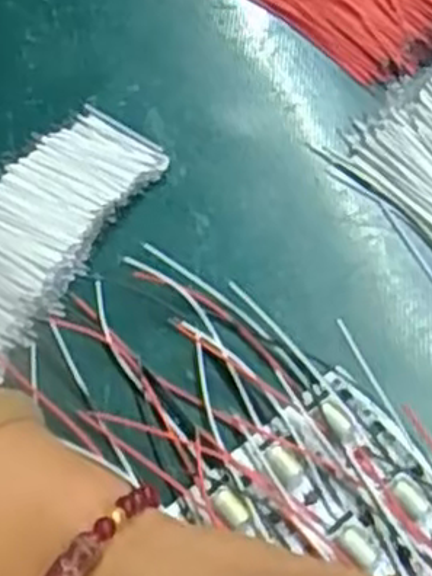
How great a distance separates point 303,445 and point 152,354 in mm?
63

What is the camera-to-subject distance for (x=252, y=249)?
35.5cm

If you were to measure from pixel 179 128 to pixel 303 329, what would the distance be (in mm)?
103

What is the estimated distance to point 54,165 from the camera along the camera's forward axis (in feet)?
1.206

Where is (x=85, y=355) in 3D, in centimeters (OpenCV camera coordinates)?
(-4.6, 2.4, 33.9)

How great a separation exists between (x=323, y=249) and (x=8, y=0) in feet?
0.615

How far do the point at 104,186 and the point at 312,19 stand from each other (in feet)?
0.395

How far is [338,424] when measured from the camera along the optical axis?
314 mm

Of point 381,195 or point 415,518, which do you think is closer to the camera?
point 415,518

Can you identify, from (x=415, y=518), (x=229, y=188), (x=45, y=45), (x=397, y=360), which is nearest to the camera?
(x=415, y=518)

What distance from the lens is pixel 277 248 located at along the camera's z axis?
1.161ft

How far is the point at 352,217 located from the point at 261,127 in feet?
0.184

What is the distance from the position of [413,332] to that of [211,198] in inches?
3.70

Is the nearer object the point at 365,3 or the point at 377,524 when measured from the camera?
the point at 377,524

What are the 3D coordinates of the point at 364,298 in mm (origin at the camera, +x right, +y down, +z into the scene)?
(54, 4, 342)

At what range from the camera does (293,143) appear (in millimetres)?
374

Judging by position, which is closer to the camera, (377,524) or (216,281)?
(377,524)

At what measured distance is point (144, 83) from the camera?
39.5cm

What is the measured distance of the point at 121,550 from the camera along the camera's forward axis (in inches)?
10.11

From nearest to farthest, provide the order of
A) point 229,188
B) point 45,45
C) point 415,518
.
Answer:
1. point 415,518
2. point 229,188
3. point 45,45

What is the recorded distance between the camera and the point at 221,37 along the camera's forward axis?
0.401m

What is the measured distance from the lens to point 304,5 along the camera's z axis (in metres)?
0.402

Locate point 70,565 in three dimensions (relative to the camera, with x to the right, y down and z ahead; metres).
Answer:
(-0.037, 0.071, 0.248)
